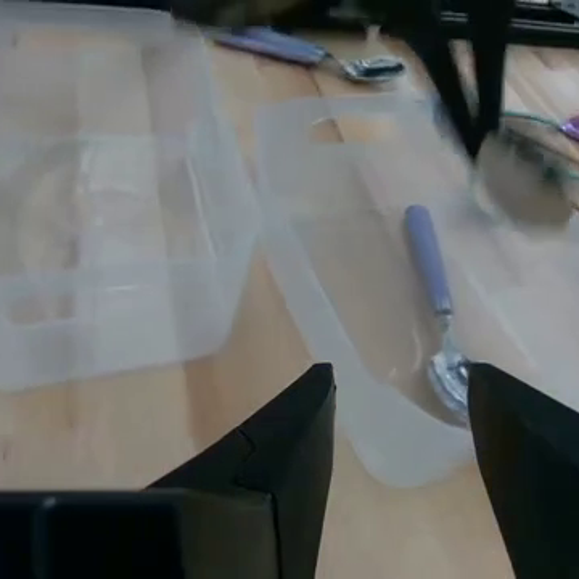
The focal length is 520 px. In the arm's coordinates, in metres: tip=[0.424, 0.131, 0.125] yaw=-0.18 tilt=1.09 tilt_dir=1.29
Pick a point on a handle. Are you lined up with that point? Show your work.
Handle: pixel (418, 217)
Going straight down, the gripper lands at: (319, 563)
Offset right in the image ≈ 0.055 m
Offset up in the image ≈ 0.217 m
Image right, in the arm's axes = (cos(yaw), sin(yaw)) = (cos(-0.18), sin(-0.18)) = (0.984, -0.179)
Image up, in the arm's axes = (-sin(yaw), cos(yaw)) = (0.179, 0.984)
Move = offset right × image right + offset up × image up = 0.055 × (0.984, -0.179) + 0.217 × (0.179, 0.984) = (0.093, 0.204) m
Target = tip + move = (0.424, 0.131) + (0.093, 0.204) = (0.517, 0.335) m
Length of the move = √(0.093² + 0.204²) = 0.224 m
Lined up (within 0.02 m)? 0.224 ≥ 0.02, so no
